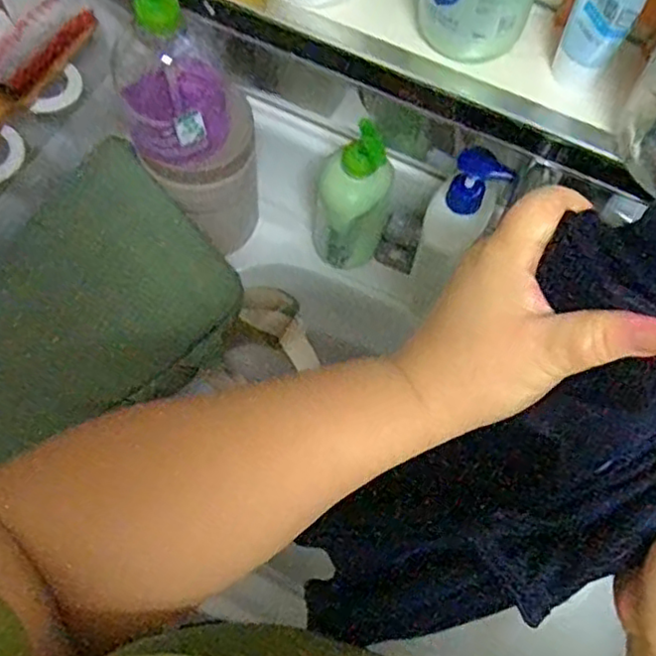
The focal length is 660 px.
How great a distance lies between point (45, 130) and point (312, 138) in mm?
246

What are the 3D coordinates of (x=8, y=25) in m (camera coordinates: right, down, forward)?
(-0.239, -0.225, 0.522)

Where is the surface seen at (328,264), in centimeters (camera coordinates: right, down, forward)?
(0.2, -6.7, 71.6)

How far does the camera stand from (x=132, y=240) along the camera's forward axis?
58.8 centimetres

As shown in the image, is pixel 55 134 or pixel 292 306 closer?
pixel 55 134

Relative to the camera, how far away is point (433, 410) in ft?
0.98

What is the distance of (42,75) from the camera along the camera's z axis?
1.673 ft

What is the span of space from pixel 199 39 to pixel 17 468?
0.39m

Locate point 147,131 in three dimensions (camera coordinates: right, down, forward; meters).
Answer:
(-0.145, -0.157, 0.552)

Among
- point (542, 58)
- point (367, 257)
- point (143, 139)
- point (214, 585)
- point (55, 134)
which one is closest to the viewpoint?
point (214, 585)

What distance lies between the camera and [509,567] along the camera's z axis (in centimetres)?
31.3

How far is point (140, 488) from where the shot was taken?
28.5 centimetres

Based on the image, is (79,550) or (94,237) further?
(94,237)

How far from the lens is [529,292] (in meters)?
0.29

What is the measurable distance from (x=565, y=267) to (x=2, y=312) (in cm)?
42.8

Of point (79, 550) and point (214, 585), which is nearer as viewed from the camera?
point (79, 550)

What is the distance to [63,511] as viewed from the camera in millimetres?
272

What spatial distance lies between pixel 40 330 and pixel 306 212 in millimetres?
299

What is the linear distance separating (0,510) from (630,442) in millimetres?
266

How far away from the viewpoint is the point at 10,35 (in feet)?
1.69

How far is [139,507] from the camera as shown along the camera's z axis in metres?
0.28

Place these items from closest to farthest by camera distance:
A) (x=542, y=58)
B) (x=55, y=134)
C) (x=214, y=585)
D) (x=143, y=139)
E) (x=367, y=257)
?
(x=214, y=585) → (x=542, y=58) → (x=143, y=139) → (x=55, y=134) → (x=367, y=257)

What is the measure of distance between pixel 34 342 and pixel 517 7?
0.42 m
